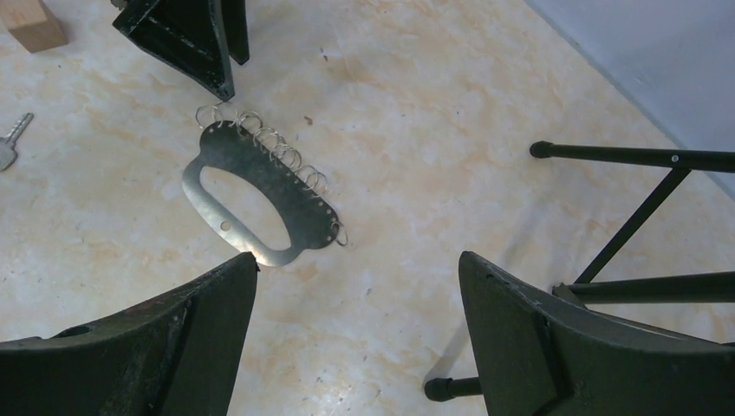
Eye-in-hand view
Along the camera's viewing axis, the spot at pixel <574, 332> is 74 mm out.
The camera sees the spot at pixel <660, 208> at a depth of 436 mm.
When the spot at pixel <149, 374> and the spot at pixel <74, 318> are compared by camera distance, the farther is the spot at pixel <74, 318>.
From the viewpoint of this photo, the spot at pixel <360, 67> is 390 mm away.
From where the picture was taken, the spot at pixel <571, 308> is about 93 mm away.
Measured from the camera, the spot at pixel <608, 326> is 79 mm away.
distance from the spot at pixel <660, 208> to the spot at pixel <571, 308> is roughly 452 mm
